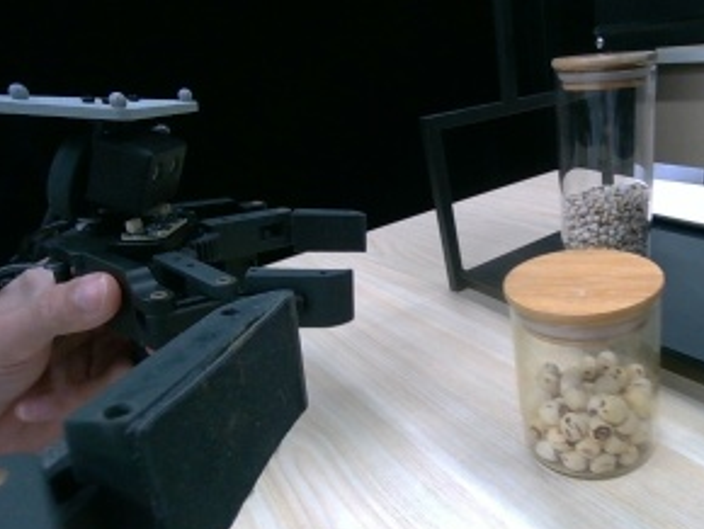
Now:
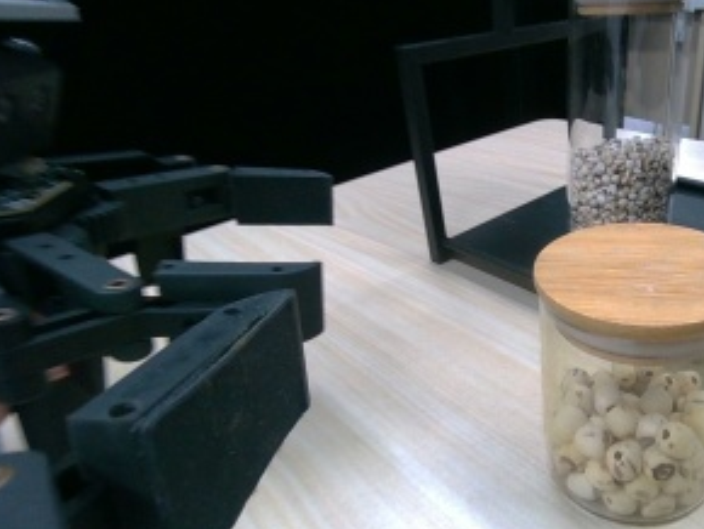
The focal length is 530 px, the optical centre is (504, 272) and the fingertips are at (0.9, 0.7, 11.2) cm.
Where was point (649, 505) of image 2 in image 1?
[594, 462]
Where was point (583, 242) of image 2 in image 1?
[545, 263]
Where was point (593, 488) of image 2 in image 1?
[554, 450]
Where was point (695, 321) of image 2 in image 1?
[605, 311]
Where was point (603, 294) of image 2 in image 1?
[548, 296]
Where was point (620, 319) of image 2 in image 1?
[555, 310]
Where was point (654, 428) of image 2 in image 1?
[598, 402]
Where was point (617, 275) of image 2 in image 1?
[562, 283]
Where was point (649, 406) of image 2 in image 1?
[599, 389]
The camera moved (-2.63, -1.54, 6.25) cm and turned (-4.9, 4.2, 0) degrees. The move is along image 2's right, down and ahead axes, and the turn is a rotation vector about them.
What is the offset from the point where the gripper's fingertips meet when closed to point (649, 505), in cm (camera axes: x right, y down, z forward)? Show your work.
Match in image 1: (594, 462)
Lens distortion: small
With the camera's turn undone = (594, 462) rotated by (4.9, -4.2, 0) degrees = (553, 411)
Parallax in x = 553 - 649 = -96 px
Pixels from centre = 553 - 504 = 49 px
Depth = (focal length · move right - pixels from centre · move ahead) / parallax = (530 · (-2.63) - 49 · 6.25) / (-96) = (-1393.9 - 306.25) / (-96) = -1700.15 / (-96) = 17.7 cm
Right of the camera = (x - centre x) · depth / focal length = (649 - 504) · 17.7 / 530 = 4.8 cm
Down from the camera = (y - centre y) · depth / focal length = (505 - 272) · 17.7 / 530 = 7.8 cm
Offset = (right, down, depth) - fingertips = (4.8, 7.8, 17.7) - (0.9, 0.7, 11.2) = (3.9, 7.1, 6.5) cm
Between the fingers? no
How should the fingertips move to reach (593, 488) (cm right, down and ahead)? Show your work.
Match in image 1: (554, 450)
Lens distortion: small
With the camera's turn undone = (554, 450) rotated by (4.9, -4.2, 0) degrees = (514, 400)
Parallax in y = 400 - 488 = -88 px
Pixels from centre = 400 - 272 = 128 px
Depth = (focal length · move down - pixels from centre · move ahead) / parallax = (530 · (-1.54) - 128 · 6.25) / (-88) = (-816.2 - 800) / (-88) = -1616.2 / (-88) = 18.4 cm
Right of the camera = (x - centre x) · depth / focal length = (593 - 504) · 18.4 / 530 = 3.1 cm
Down from the camera = (y - centre y) · depth / focal length = (488 - 272) · 18.4 / 530 = 7.5 cm
Offset = (right, down, depth) - fingertips = (3.1, 7.5, 18.4) - (0.9, 0.7, 11.2) = (2.2, 6.8, 7.2) cm
Between the fingers? no
